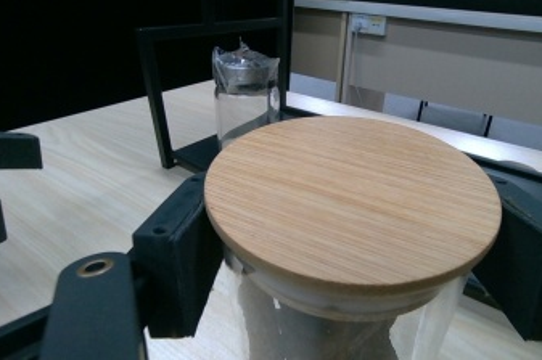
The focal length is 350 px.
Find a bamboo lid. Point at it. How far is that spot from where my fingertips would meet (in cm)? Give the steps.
Where the fingertips would meet: at (337, 194), depth ≈ 11.2 cm
Bamboo lid: at (353, 200), depth ≈ 6.4 cm
Forward = object depth - fingertip depth = 6.4 - 11.2 = -4.8 cm
Right of the fingertips ≈ -0.1 cm
Down from the fingertips ≈ -0.3 cm
Distance = sqrt(forward^2 + right^2 + down^2) = sqrt((-4.8)^2 + (-0.1)^2 + (-0.3)^2) = 4.8 cm
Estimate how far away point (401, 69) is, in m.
1.67
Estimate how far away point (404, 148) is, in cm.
8.0
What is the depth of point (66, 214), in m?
0.29
